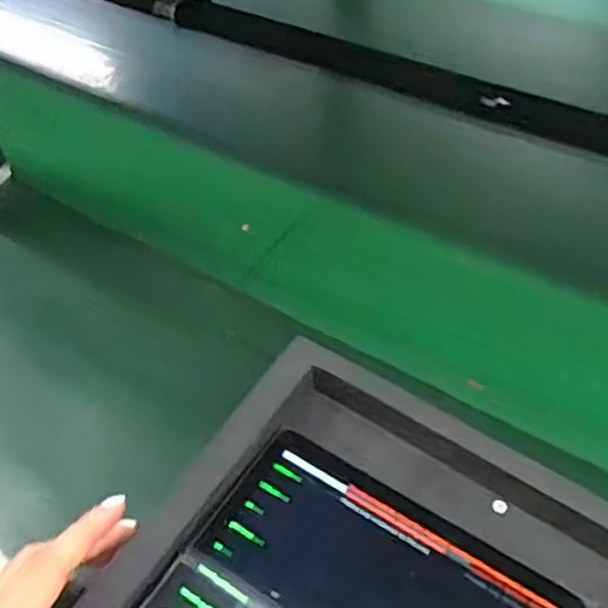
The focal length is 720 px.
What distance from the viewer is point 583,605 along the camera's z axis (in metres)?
0.349

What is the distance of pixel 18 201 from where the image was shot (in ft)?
1.803

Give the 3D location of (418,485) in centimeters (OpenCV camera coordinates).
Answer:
(5.9, 9.5, 39.7)

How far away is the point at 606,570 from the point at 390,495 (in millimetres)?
104

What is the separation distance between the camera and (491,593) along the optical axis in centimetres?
35.1

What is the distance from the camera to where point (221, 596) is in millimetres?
340

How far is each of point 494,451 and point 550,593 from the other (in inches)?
2.86

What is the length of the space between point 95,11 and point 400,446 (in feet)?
2.376

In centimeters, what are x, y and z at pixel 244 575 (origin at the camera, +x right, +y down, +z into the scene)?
(-3.0, 12.7, 34.7)

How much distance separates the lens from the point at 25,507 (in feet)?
1.398

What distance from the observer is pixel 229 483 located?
0.371 meters

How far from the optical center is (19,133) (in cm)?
52.9

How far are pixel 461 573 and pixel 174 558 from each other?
0.135 meters

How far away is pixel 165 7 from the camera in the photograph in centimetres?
74.0

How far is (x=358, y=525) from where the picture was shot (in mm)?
366

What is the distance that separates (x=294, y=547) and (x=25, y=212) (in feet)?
1.154

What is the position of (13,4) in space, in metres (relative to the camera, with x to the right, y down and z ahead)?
(-0.338, -0.348, 0.785)
